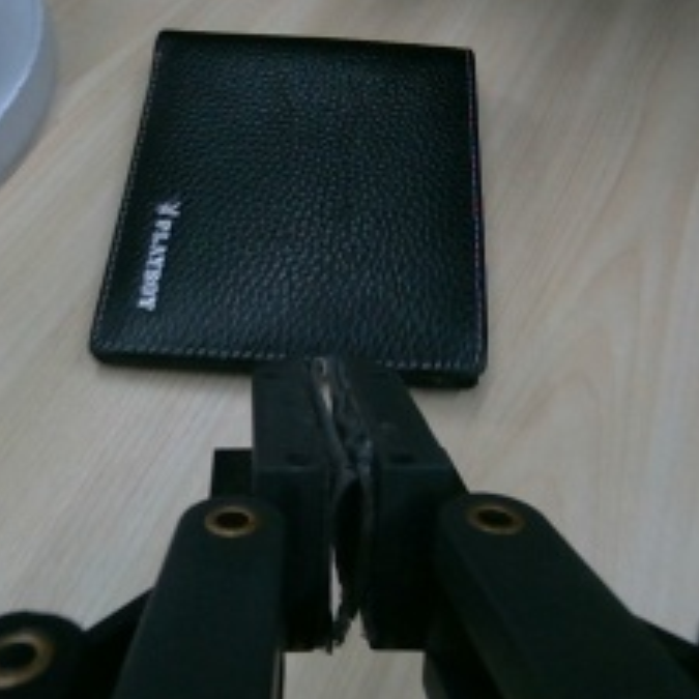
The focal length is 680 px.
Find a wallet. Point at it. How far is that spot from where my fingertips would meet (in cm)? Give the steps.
Where the fingertips would meet: at (324, 408), depth ≈ 11.4 cm
Wallet: at (296, 240), depth ≈ 18.0 cm
Forward = object depth − fingertip depth = 18.0 − 11.4 = 6.6 cm
Right of the fingertips ≈ -0.2 cm
Down from the fingertips ≈ -4.0 cm
Total distance = √(forward² + right² + down²) = √(6.6² + (-0.2)² + (-4.0)²) = 7.7 cm
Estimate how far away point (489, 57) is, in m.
0.234
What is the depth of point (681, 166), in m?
0.210
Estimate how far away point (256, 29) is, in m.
0.241
